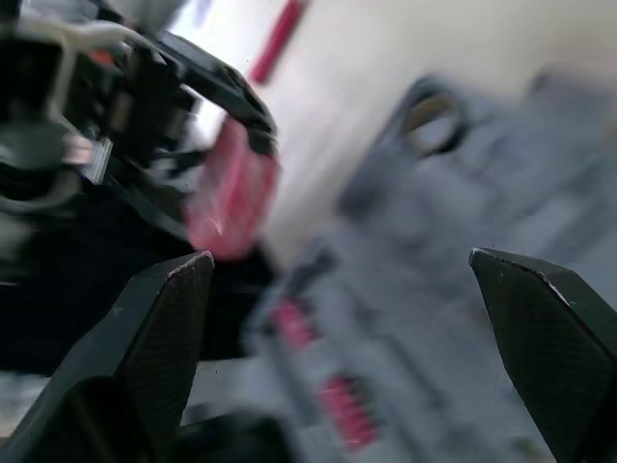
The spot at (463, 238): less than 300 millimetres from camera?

yes

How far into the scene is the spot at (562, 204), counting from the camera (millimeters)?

176 millimetres

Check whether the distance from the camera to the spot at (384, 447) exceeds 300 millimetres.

no

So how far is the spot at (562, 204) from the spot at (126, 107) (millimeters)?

216 millimetres

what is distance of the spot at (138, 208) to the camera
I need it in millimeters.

204 millimetres

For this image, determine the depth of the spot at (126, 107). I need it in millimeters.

187 millimetres

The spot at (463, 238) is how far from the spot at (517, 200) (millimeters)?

35 millimetres

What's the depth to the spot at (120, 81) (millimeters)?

179 millimetres

